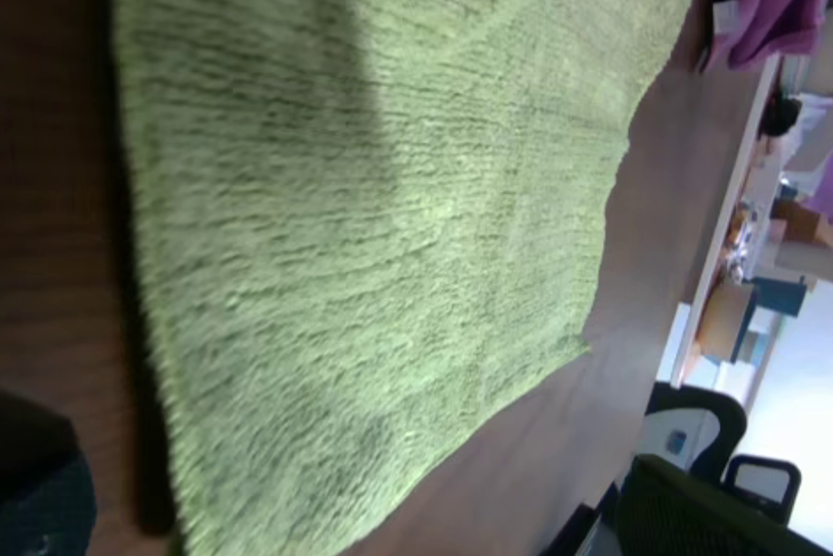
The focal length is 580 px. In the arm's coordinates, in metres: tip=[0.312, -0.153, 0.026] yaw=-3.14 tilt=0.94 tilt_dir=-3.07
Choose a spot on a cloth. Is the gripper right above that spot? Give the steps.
Cloth: pixel (378, 106)
Where the gripper would land: (196, 400)
Gap right in the image ≈ 0.058 m
Gap up in the image ≈ 0.053 m
Image right, in the arm's axes = (cos(yaw), sin(yaw)) = (cos(-3.14), sin(-3.14)) = (-1.000, -0.002)
Image up, in the arm's axes = (-sin(yaw), cos(yaw)) = (0.002, -1.000)
Move = gap right × image right + gap up × image up = 0.058 × (-1.000, -0.002) + 0.053 × (0.002, -1.000) = (-0.058, -0.053) m
Target = tip + move = (0.312, -0.153) + (-0.058, -0.053) = (0.254, -0.206) m
Distance to move = √((-0.058)² + (-0.053)²) = 0.079 m
Lined up (within 0.02 m)? 0.079 ≥ 0.02, so no
